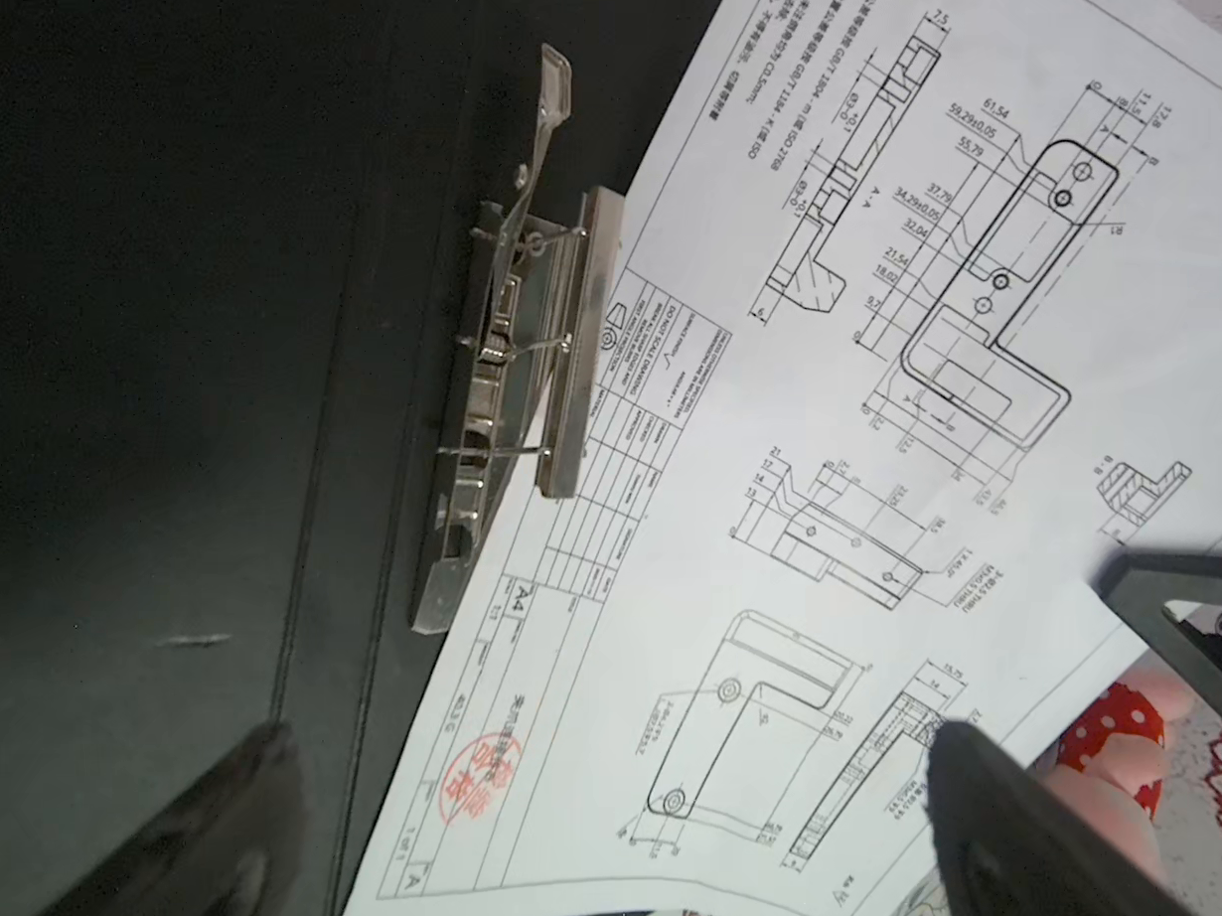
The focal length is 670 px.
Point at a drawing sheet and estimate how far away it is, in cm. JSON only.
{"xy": [1067, 308], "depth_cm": 18.8}
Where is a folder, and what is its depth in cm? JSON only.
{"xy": [85, 204], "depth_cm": 11.4}
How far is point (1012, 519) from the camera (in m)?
0.207
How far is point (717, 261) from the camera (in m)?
0.188
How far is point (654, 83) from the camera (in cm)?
18.8
